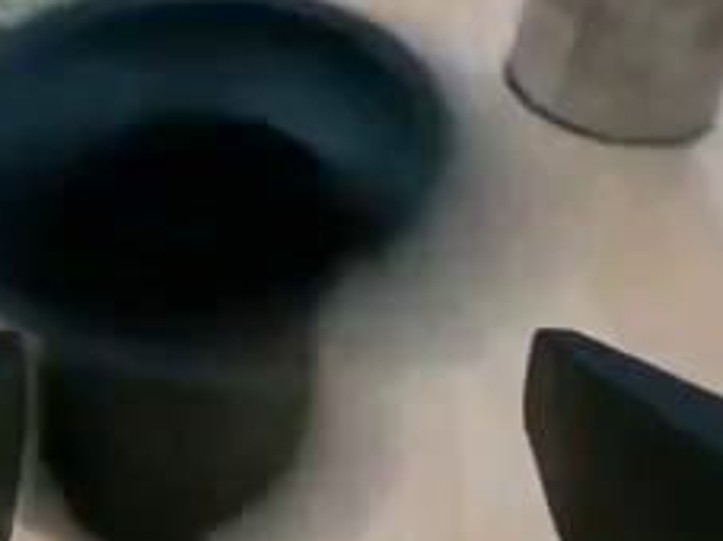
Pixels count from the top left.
[INFO] point (657, 112) distance from lens: 14.5 inches.
[INFO] sensor-to-point (4, 501) distance: 3.7 inches.
[INFO] point (641, 389) to point (619, 55) dist: 11.0 inches.
[INFO] depth reading for point (641, 389): 3.7 inches.
[INFO] point (536, 68) z distance from camera: 14.8 inches.
[INFO] point (619, 55) range from camera: 14.0 inches.
